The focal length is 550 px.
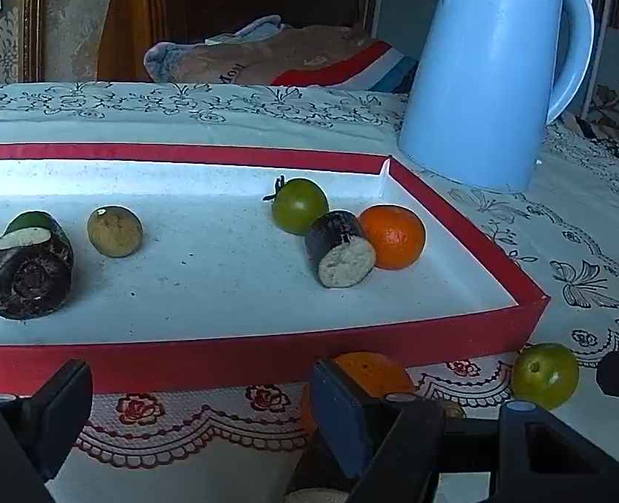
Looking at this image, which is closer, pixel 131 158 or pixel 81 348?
pixel 81 348

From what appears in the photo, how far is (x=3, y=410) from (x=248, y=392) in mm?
142

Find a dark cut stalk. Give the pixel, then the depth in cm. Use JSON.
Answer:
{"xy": [28, 267], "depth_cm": 21.0}

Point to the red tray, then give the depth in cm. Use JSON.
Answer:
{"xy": [194, 355], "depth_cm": 19.8}

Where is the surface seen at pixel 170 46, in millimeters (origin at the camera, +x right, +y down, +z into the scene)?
(-301, -462, 1157)

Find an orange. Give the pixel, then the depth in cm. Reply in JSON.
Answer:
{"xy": [393, 235], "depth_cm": 31.8}

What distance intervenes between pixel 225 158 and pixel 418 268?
0.148m

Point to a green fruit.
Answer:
[32,221]

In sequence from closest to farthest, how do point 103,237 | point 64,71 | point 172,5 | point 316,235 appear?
point 103,237 → point 316,235 → point 64,71 → point 172,5

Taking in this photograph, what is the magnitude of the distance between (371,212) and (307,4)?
76.91 inches

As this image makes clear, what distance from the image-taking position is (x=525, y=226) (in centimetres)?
44.2

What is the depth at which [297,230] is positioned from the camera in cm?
33.8

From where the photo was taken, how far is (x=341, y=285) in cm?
30.2

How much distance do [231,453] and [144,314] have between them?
0.288 ft

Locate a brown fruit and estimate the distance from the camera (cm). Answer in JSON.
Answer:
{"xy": [113, 231], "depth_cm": 27.2}

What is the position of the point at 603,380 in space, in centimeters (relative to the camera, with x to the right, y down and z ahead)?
(13.2, 5.6, 21.5)

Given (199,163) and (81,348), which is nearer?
(81,348)

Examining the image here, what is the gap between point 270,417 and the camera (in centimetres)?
21.4

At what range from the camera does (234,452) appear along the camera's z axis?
0.195m

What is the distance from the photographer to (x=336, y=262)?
289mm

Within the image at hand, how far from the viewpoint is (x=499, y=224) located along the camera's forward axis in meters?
0.434

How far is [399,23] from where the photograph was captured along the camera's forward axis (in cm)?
351.1
